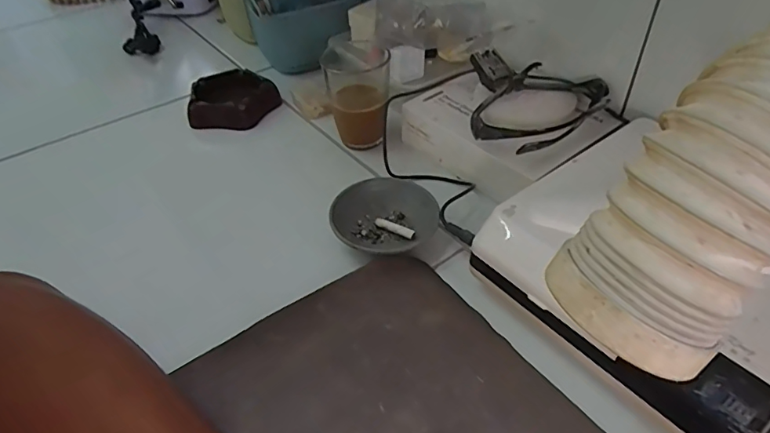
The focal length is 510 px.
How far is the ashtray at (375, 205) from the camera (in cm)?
43.0
